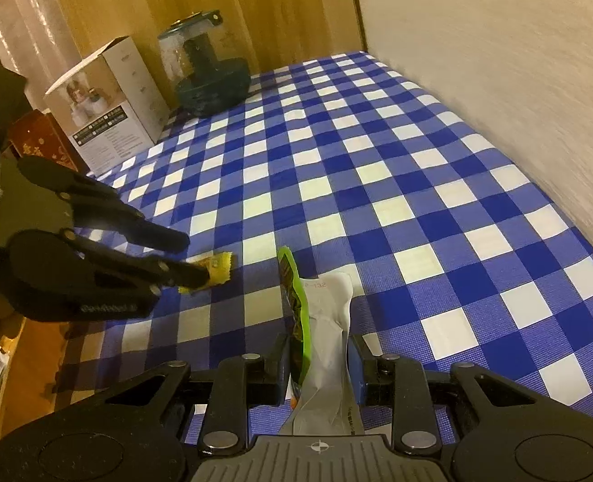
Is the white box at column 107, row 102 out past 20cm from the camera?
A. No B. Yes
B
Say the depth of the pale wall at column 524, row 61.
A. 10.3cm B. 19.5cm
B
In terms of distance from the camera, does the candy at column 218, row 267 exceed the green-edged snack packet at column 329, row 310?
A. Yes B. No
A
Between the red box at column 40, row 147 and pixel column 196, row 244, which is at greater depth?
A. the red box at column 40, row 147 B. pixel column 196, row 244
A
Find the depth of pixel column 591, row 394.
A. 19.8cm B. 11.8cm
B
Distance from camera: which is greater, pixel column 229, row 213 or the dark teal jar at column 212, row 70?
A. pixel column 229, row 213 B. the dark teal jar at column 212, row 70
B
